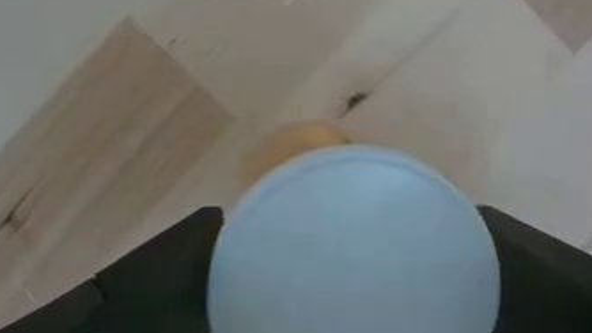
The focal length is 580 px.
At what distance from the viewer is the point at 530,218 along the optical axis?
15.7 centimetres

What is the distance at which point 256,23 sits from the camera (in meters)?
0.143

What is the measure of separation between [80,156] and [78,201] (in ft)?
0.038

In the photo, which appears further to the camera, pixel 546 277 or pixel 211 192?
pixel 211 192

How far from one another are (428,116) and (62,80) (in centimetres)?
9.4

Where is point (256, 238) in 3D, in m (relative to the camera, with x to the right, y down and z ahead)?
(-0.006, 0.010, 0.083)

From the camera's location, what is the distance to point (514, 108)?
5.95 inches

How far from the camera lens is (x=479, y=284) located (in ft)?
0.285

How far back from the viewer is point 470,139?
152 millimetres

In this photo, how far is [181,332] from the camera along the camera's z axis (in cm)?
8.1

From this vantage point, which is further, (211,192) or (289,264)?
(211,192)

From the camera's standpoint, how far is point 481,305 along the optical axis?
3.45 inches

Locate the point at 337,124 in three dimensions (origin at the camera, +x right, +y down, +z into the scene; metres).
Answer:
(0.011, -0.011, 0.149)

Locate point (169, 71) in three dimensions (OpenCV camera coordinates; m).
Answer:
(-0.032, -0.024, 0.143)

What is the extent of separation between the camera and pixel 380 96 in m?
0.148

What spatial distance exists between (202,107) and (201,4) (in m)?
0.026

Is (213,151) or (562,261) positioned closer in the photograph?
(562,261)

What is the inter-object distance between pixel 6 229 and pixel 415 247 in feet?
0.366

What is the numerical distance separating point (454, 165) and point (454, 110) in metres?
0.015

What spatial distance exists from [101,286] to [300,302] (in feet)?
0.093

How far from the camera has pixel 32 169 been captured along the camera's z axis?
14.6cm
